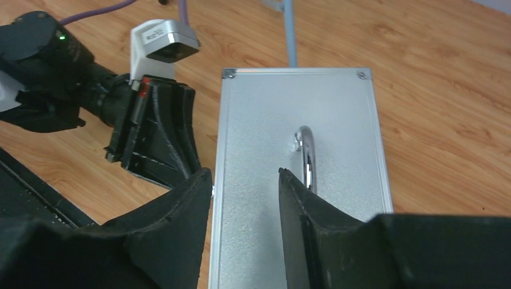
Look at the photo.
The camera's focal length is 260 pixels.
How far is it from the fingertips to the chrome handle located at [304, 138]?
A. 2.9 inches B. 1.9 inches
A
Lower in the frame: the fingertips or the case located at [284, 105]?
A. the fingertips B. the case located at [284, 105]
A
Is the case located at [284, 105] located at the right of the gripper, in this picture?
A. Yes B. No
A
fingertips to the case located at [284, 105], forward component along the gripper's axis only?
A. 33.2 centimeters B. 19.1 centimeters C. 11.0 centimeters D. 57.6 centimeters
C
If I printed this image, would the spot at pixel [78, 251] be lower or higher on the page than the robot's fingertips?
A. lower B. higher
A
